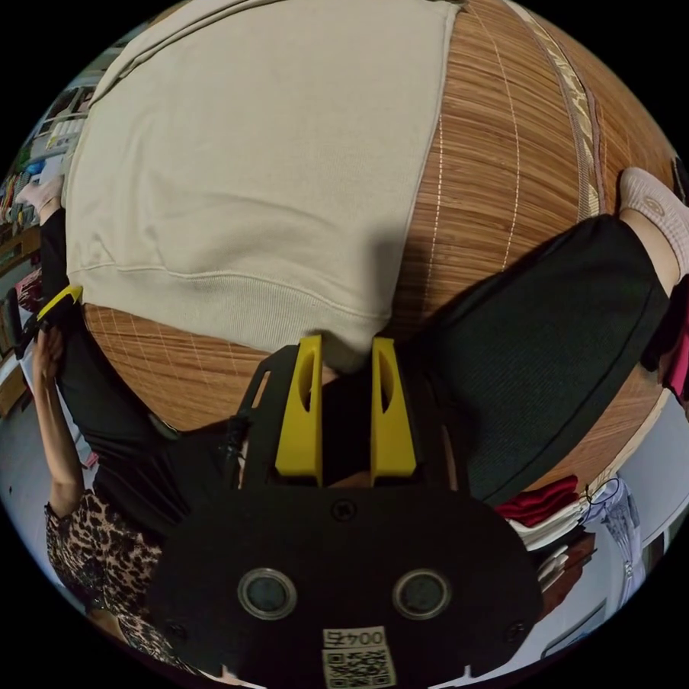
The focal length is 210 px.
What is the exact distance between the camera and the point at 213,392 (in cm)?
33.9

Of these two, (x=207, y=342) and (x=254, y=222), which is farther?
(x=207, y=342)

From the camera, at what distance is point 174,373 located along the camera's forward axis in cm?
33.4

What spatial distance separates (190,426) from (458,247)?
0.646 metres

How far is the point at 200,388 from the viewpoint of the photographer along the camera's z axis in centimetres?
34.1

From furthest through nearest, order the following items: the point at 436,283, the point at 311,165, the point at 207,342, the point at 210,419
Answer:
1. the point at 210,419
2. the point at 207,342
3. the point at 436,283
4. the point at 311,165

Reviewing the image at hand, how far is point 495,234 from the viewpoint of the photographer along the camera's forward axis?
0.160m

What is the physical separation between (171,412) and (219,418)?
0.197 metres

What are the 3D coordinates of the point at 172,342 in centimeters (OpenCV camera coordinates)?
(-29.2, -0.5, 29.5)

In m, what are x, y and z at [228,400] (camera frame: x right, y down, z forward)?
(-0.208, 0.098, 0.341)

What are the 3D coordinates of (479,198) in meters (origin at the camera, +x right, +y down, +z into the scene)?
(0.125, -0.137, 0.148)

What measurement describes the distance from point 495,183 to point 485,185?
0.039 ft

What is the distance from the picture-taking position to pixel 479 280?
0.610 ft

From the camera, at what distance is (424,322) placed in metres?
0.220

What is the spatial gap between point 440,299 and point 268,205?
7.39 inches

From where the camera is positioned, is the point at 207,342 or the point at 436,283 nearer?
the point at 436,283

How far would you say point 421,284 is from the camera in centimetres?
20.2

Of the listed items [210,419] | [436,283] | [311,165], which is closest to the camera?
[311,165]

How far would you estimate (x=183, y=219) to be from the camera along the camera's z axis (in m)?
0.173

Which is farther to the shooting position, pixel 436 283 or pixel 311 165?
pixel 436 283

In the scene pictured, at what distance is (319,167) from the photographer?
0.436 feet

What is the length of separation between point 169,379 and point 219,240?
33.5 centimetres
